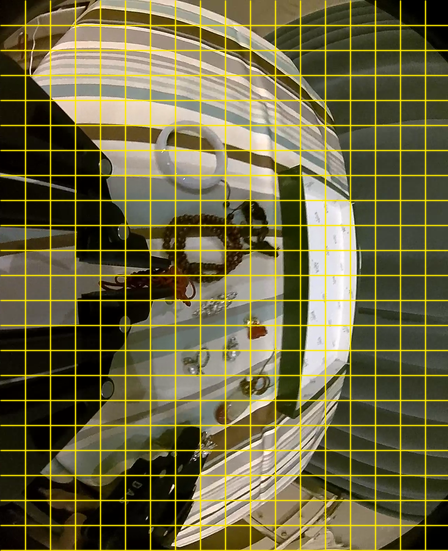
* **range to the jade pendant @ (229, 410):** 19.5 centimeters
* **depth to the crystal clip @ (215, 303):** 18.7 centimeters
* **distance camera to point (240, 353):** 21.0 centimeters
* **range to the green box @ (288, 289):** 23.7 centimeters
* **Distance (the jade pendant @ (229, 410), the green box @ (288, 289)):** 15.3 centimeters
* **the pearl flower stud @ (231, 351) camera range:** 19.5 centimeters
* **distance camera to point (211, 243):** 18.1 centimeters
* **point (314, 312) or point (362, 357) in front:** point (314, 312)
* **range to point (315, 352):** 31.0 centimeters
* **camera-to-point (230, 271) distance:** 18.6 centimeters
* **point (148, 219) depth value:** 14.7 centimeters
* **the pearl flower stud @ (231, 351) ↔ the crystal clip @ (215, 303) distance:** 5.1 centimeters
